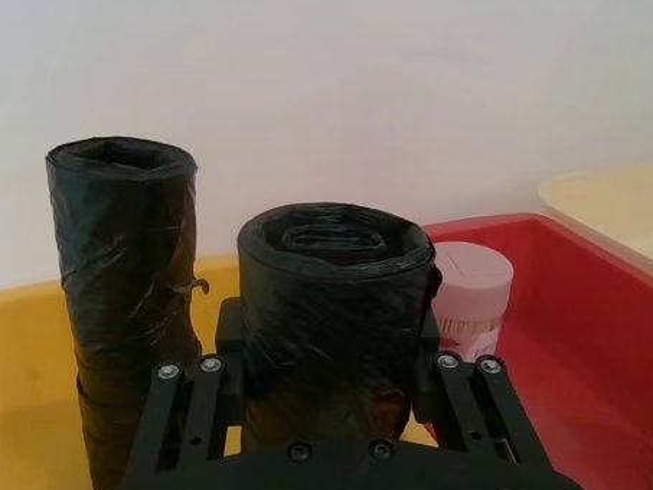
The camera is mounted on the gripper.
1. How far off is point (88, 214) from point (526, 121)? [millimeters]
roughly 421 millimeters
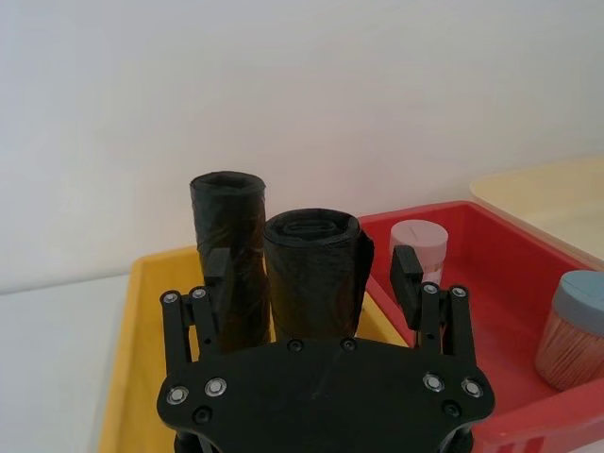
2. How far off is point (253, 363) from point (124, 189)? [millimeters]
roughly 380 millimeters
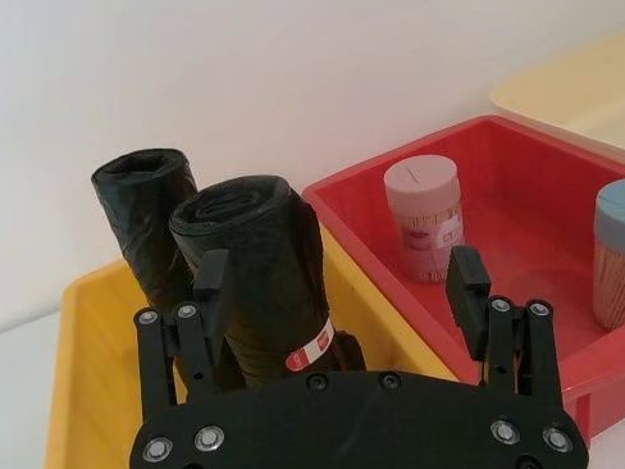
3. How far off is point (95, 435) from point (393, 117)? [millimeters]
roughly 384 millimeters
